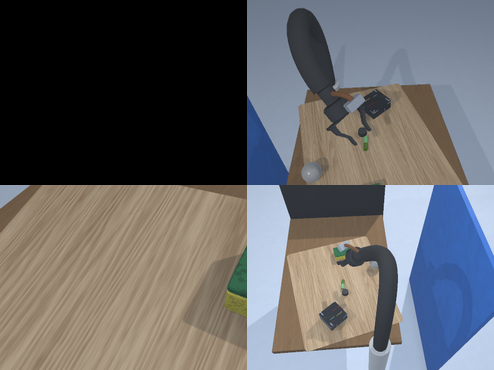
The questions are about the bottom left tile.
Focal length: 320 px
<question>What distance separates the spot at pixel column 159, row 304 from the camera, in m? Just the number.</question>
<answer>0.255</answer>
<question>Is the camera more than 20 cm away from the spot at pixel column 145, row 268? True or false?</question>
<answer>True</answer>
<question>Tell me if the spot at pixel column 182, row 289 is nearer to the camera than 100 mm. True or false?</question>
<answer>False</answer>
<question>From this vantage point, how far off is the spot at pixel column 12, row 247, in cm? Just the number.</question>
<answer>31.8</answer>
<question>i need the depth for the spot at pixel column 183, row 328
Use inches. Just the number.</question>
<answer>9.5</answer>
